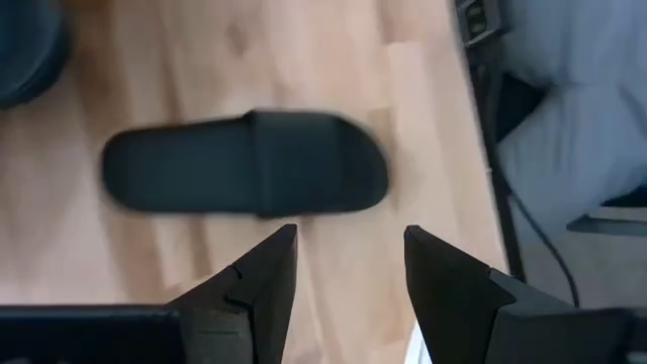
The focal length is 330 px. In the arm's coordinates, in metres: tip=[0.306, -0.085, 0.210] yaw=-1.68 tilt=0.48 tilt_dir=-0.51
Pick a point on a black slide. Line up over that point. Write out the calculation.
Black slide: at (246, 177)
Where the gripper would land: (291, 223)
Error right in the image ≈ -0.044 m
Error up in the image ≈ 0.043 m
Image right, in the arm's axes = (cos(yaw), sin(yaw)) = (cos(-1.68), sin(-1.68)) = (-0.109, -0.994)
Image up, in the arm's axes = (-sin(yaw), cos(yaw)) = (0.994, -0.109)
Move = error right · image right + error up · image up = -0.044 · (-0.109, -0.994) + 0.043 · (0.994, -0.109) = (0.048, 0.039) m
Goal = tip + move = (0.306, -0.085) + (0.048, 0.039) = (0.354, -0.046) m
Distance to move = √(0.048² + 0.039²) = 0.062 m
Lined up before moving (within 0.02 m)? 0.062 ≥ 0.02, so no
